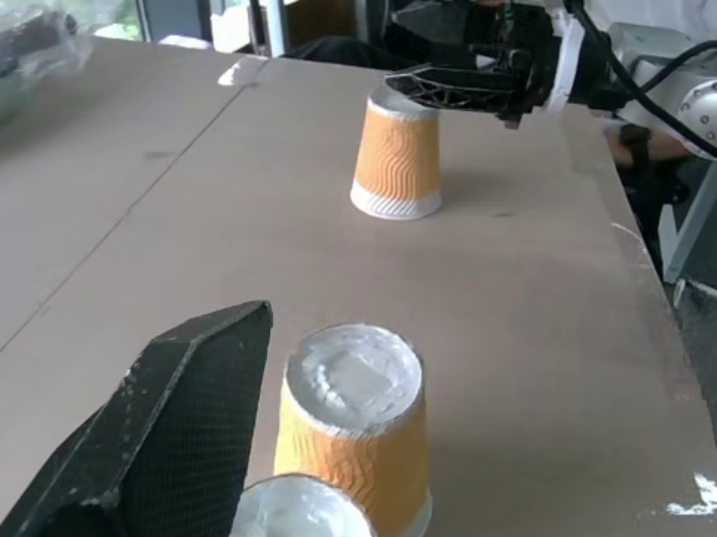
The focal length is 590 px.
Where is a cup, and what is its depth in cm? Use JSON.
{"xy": [397, 186], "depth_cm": 42.2}
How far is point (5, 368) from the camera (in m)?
0.30
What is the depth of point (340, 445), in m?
0.19
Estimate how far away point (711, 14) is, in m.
1.00
